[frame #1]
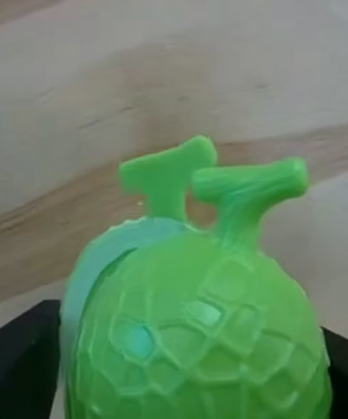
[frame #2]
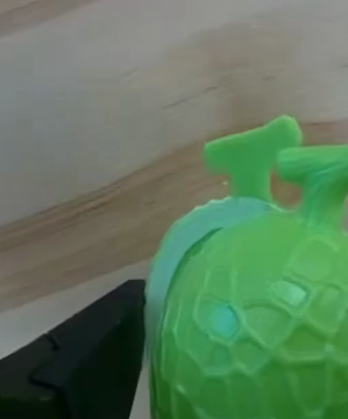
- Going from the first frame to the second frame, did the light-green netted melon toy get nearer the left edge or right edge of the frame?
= right edge
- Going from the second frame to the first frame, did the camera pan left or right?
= right
